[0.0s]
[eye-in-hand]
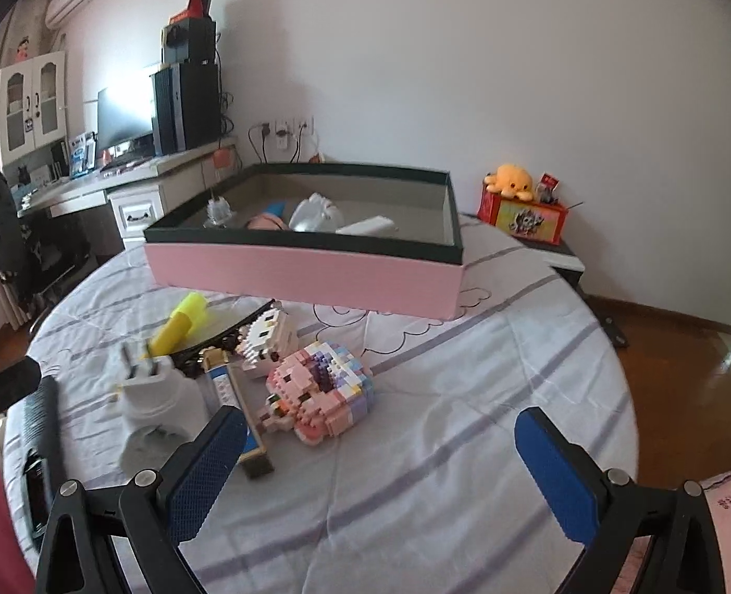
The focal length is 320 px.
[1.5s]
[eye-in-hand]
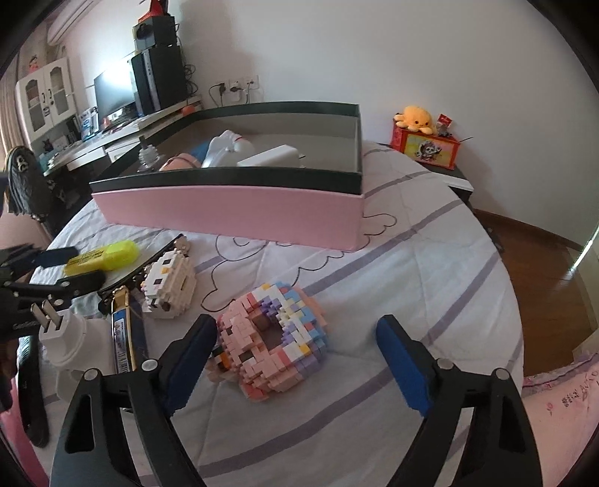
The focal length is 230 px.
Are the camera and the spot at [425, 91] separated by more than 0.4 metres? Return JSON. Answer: {"result": true}
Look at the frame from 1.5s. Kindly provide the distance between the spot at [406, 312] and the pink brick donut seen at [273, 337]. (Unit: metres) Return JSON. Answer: {"result_m": 0.076}
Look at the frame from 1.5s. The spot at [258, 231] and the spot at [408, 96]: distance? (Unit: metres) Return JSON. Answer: {"result_m": 1.229}
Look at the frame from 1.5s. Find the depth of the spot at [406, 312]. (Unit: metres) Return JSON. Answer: {"result_m": 0.120}
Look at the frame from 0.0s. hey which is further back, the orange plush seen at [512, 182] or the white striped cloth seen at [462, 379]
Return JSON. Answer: {"result": "orange plush"}
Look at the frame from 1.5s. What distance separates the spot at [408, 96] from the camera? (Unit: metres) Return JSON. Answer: {"result_m": 0.864}
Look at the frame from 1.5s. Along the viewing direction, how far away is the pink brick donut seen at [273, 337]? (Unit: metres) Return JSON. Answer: {"result_m": 0.114}
